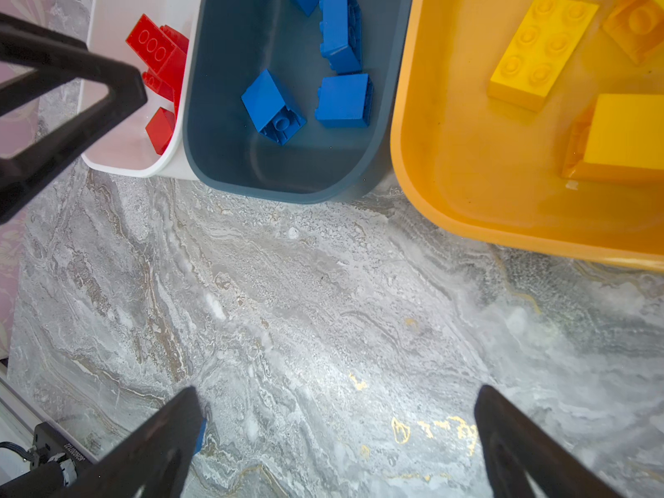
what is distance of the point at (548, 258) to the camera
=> 0.169 metres.
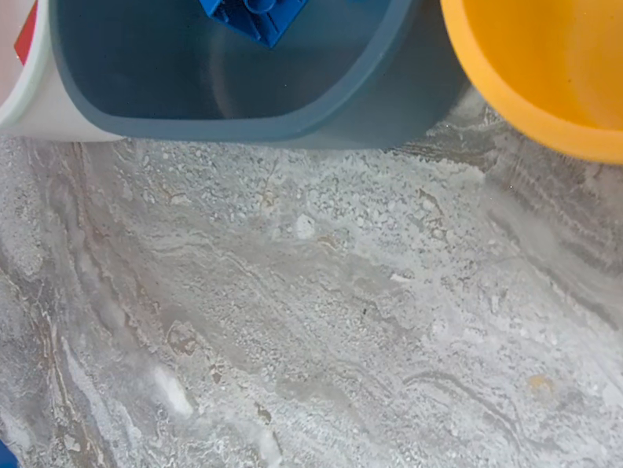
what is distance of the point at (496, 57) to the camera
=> 0.125 metres.
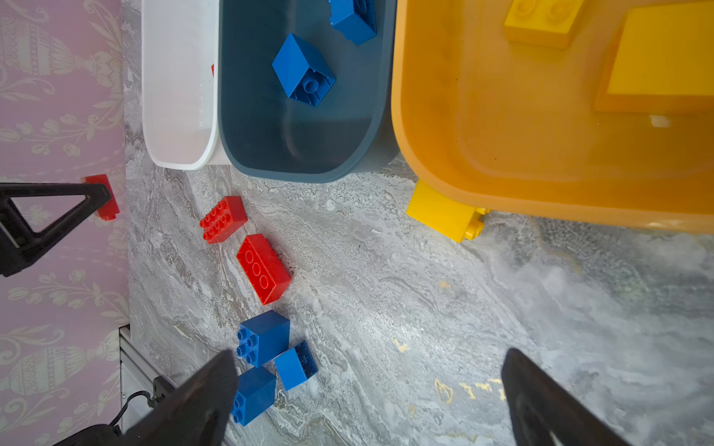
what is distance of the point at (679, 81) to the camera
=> 0.098 metres.
